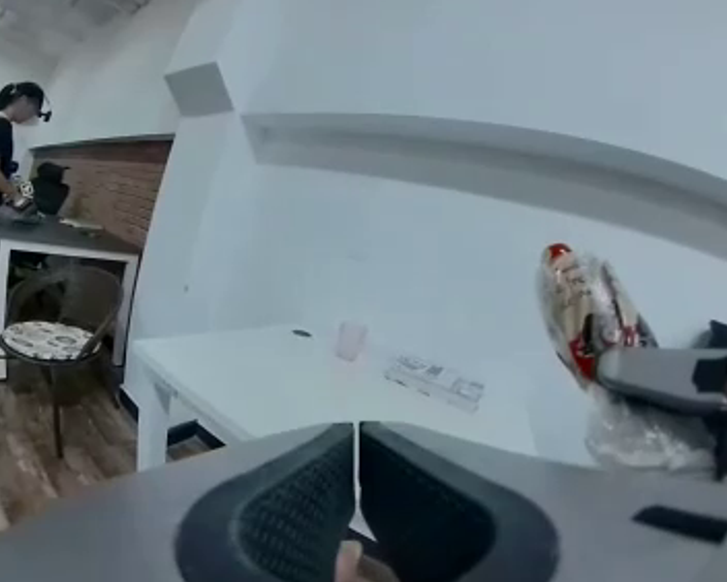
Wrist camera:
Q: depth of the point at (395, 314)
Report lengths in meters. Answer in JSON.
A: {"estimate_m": 0.989}
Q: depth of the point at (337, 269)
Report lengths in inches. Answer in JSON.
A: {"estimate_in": 42.1}
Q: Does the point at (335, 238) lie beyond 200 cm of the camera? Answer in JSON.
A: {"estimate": false}
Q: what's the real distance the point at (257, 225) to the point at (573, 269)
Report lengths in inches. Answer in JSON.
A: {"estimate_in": 47.2}
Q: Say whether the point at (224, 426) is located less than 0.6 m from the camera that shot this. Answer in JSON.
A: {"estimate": true}
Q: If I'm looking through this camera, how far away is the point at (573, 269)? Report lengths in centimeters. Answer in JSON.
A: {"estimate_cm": 21.5}
